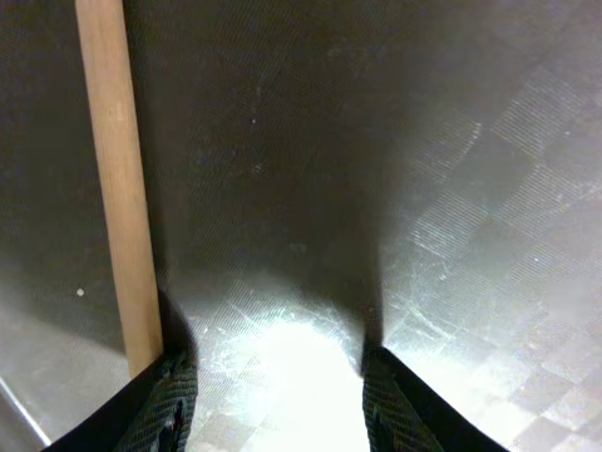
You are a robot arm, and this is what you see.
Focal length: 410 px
Relative to the camera, the chopstick located at column 119, row 188 sits at a depth of 2.9 inches.
Measured from the camera, the spot at column 88, row 265 is 3.2 inches away.
The z-distance from the camera to the spot at column 260, row 63 is 2.7 inches.
Comparing the spot at column 80, row 107 and the spot at column 473, row 339, the more distant object is the spot at column 473, row 339.
Of the spot at column 425, row 266 and the spot at column 4, row 82, the one sitting further away is the spot at column 425, row 266.
The direct distance between the spot at column 126, row 333 and the chopstick located at column 119, row 188 works out to 1.4 inches.
The distance between the lens and the spot at column 126, row 333 is 3.5 inches.
